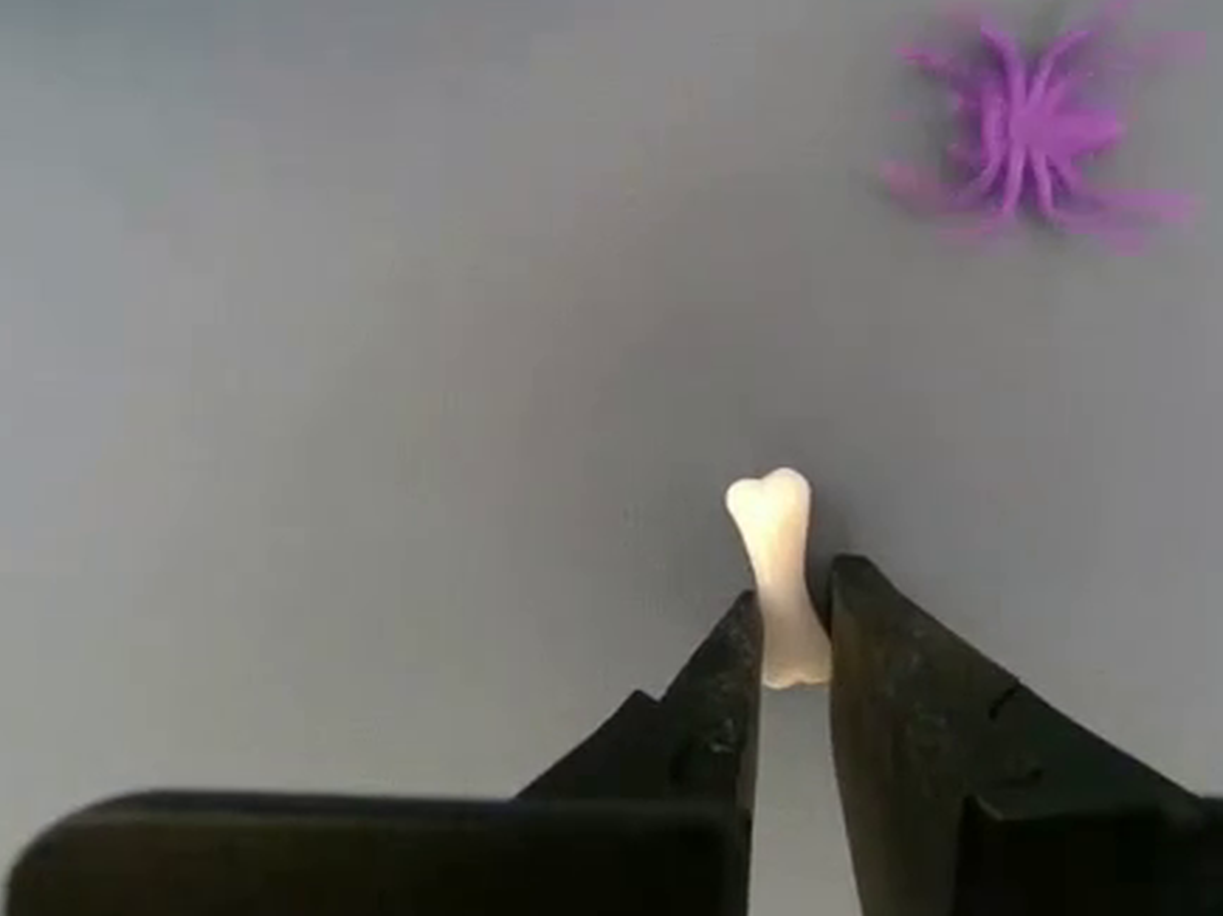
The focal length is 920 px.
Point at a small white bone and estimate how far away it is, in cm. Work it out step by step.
Location: (767, 503)
Opposite edges: (766, 476), (793, 686)
Size in pixels = √((793 − 766)² + (686 − 476)²) = 212 px
Actual size ≈ 2.4 cm
Distance from the camera = focal length × actual size ÷ size in pixels = 920 × 2.4 ÷ 212 = 10.4 cm
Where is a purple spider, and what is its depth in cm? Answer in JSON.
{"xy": [1032, 125], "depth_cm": 9.6}
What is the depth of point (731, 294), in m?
0.101
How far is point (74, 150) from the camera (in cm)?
10.0
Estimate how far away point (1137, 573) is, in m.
0.105
